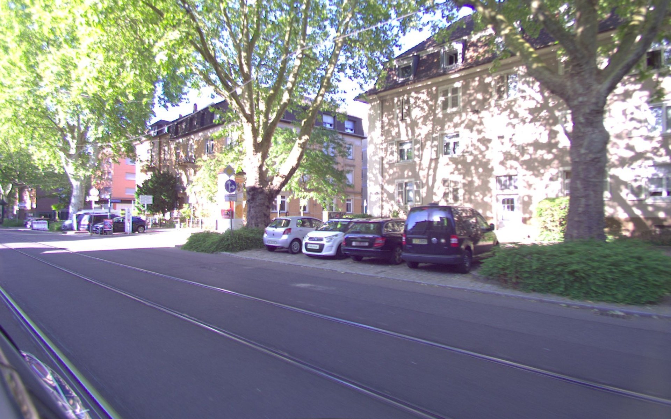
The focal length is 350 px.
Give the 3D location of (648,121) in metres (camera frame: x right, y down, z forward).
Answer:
(14.77, -3.93, 16.18)

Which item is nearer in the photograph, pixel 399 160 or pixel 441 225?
pixel 441 225

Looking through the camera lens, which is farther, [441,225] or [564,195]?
[564,195]

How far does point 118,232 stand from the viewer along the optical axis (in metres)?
30.6

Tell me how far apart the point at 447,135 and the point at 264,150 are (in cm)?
1230

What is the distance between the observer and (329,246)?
39.3ft

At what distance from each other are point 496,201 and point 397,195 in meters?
6.65

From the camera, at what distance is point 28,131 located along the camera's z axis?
112ft

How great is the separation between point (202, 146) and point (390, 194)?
91.1 feet

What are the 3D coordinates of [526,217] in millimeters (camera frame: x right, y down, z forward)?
(10880, 482, 19351)

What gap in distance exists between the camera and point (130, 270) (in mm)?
10243

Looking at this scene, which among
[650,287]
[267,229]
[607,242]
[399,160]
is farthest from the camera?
[399,160]

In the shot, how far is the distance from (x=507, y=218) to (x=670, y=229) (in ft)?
22.2

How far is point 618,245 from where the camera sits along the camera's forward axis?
727 cm

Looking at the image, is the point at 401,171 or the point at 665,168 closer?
the point at 665,168

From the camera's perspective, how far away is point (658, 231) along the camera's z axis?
13.3 meters

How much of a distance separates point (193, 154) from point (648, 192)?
143ft

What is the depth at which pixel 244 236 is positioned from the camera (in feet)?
50.2

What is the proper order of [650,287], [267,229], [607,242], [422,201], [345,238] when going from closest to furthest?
[650,287]
[607,242]
[345,238]
[267,229]
[422,201]

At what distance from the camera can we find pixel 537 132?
19.1m

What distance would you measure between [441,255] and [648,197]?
1373 centimetres

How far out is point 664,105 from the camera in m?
16.0

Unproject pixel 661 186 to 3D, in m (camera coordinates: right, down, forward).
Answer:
(15.23, -0.97, 16.03)
